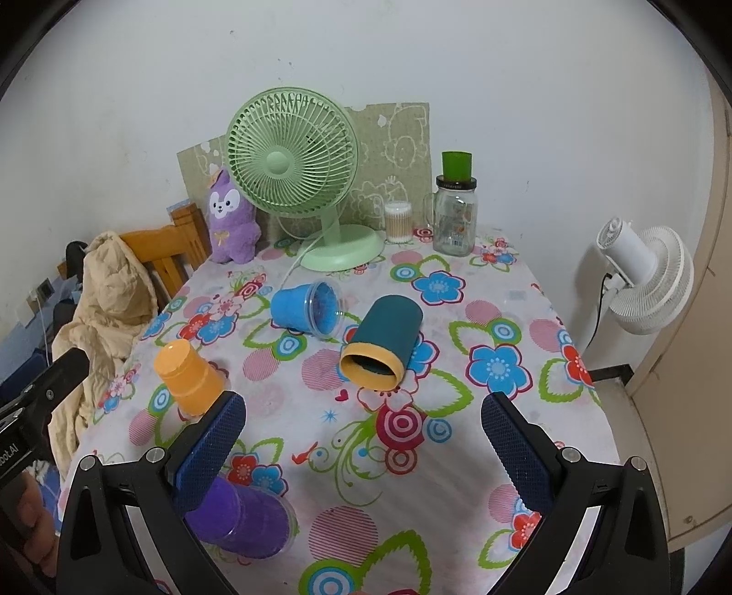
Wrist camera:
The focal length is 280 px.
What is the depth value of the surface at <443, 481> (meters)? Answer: 0.212 m
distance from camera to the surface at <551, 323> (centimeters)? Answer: 34.2 cm
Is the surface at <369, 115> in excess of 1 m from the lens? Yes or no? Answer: No
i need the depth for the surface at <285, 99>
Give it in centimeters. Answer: 29.6 cm
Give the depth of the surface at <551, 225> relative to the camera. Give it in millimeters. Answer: 574 mm
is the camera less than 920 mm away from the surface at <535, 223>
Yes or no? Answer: Yes
